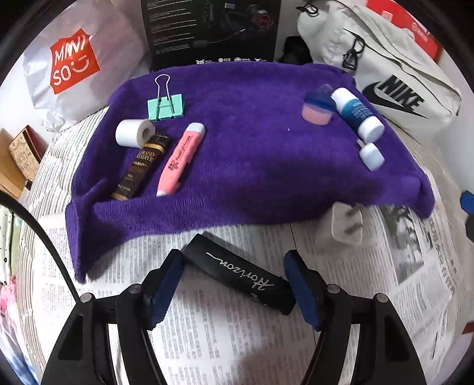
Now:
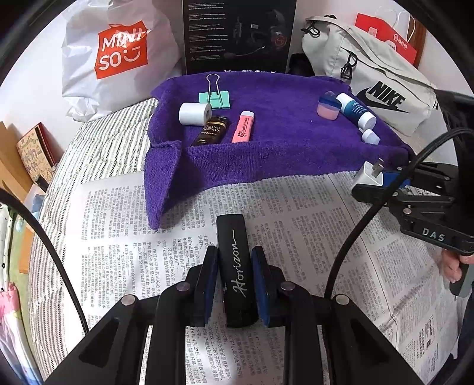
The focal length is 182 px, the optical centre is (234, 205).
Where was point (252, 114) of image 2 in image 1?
[200, 127]
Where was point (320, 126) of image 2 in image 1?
[301, 136]
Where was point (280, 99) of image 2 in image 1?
[255, 96]
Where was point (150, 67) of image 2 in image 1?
[105, 71]
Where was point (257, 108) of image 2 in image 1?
[217, 114]
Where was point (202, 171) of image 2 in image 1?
[116, 226]
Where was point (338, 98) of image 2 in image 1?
[333, 96]
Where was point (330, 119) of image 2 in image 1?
[319, 124]
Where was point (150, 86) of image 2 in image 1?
[109, 90]
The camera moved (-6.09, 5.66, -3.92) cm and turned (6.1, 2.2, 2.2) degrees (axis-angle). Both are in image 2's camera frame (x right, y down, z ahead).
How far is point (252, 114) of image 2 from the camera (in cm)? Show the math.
Match in image 1: (200, 127)
Lens distortion: too large to triangulate
Depth by eye ≈ 19.8 cm
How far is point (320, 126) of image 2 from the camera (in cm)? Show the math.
Match in image 1: (301, 136)
Lens distortion: too large to triangulate
Depth by eye ≈ 21.5 cm
